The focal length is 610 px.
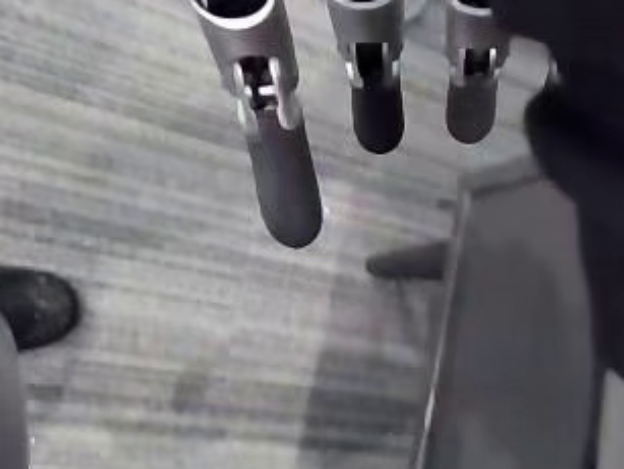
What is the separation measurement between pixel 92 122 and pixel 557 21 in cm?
55.8

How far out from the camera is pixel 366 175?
25.28 inches

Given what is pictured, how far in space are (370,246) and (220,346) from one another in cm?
17.2

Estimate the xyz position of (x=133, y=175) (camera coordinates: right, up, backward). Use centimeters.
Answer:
(-15.0, 5.1, -58.4)

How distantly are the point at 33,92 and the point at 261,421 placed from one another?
0.345 meters

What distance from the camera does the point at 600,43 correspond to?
0.060m

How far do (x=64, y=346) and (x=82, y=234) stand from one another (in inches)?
3.65

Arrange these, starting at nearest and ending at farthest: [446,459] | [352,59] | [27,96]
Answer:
[352,59]
[446,459]
[27,96]

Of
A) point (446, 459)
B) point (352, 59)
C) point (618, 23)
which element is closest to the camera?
point (618, 23)

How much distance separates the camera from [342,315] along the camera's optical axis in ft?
2.077

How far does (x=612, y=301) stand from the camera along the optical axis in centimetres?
7.5

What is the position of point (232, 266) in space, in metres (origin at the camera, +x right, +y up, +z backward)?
(-0.070, -0.031, -0.606)

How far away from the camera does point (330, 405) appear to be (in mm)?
628

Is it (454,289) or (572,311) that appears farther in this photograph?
(454,289)

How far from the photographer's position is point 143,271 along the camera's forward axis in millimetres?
586

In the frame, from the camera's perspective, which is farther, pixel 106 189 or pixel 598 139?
pixel 106 189

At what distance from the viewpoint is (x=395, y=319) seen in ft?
2.120

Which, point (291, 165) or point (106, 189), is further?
point (106, 189)

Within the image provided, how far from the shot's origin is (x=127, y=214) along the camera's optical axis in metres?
0.583

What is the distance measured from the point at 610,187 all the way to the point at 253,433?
1.905ft

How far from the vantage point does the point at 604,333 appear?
79mm

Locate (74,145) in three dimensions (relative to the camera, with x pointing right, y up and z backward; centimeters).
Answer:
(-19.2, 7.5, -57.2)

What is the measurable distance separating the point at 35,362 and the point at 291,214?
0.460 meters
